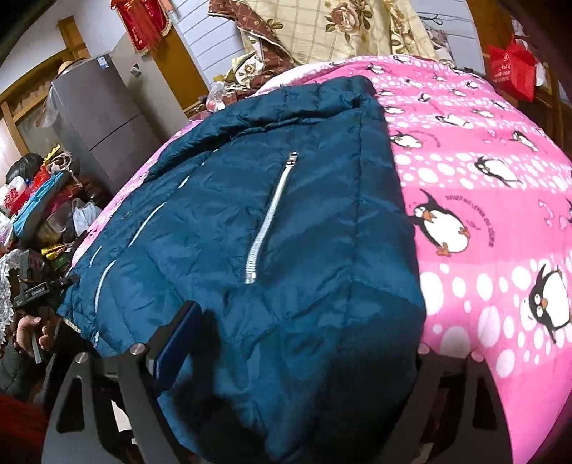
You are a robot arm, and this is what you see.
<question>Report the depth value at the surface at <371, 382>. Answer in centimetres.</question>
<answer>I'd say 6.3 cm.</answer>
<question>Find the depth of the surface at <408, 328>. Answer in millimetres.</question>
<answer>It's roughly 73 mm from the lens.</answer>
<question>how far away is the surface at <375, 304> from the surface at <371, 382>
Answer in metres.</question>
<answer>0.033 m</answer>
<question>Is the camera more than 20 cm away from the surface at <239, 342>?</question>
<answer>No.</answer>
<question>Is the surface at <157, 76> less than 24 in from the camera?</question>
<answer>No.</answer>
